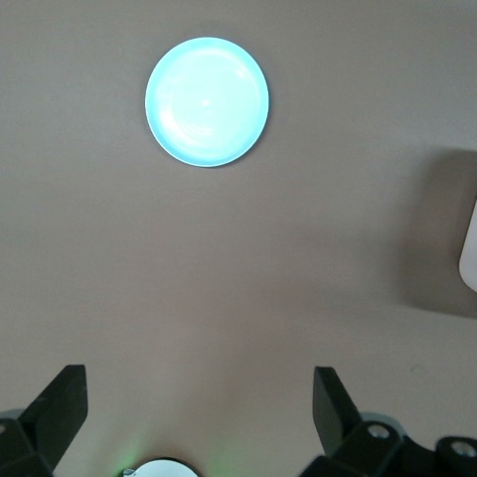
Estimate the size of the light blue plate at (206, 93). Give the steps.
Actual span ≈ 18.5 cm
Edge pixels: (207, 38), (207, 166)
Apparent span = 166 - 38 = 128 px
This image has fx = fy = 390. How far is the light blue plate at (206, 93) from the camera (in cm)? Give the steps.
Depth = focal length × actual span / apparent span = 390 × 18.5 / 128 = 56.4 cm
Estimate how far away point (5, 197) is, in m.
0.638
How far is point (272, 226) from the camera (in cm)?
61.7
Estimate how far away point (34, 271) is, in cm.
65.9
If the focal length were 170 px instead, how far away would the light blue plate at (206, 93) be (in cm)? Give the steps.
Depth = focal length × actual span / apparent span = 170 × 18.5 / 128 = 24.6 cm
